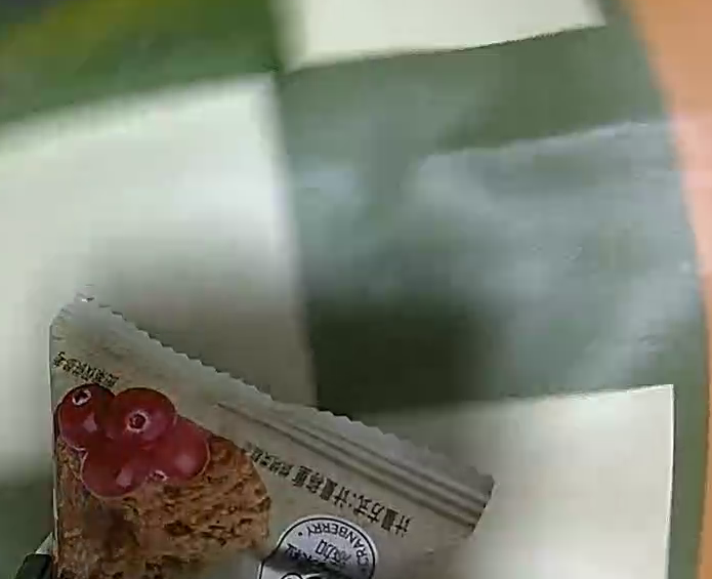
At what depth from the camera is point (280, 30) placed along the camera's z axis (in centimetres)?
12.4

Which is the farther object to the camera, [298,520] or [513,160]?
[513,160]

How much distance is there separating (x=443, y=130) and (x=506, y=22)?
30mm

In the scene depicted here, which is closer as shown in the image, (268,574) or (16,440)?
(268,574)

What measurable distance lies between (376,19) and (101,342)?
0.085m

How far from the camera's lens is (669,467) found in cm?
11.6

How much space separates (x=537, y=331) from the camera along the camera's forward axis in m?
0.118

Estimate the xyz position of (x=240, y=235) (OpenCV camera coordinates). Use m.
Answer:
(-0.022, -0.010, 0.119)

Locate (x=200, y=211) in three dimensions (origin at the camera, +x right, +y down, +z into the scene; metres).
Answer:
(-0.029, -0.015, 0.119)

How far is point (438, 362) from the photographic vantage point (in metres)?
0.117

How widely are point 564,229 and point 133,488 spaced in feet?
0.302

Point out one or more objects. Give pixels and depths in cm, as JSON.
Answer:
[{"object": "cranberry oat cookie packet", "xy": [206, 553], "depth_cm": 9.1}]

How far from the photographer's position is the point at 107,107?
12.2 centimetres

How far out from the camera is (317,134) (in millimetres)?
122

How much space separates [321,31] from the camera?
12.4cm

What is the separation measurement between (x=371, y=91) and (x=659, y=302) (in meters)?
0.070

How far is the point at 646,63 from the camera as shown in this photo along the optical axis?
121 mm

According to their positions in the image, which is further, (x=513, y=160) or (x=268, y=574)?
(x=513, y=160)
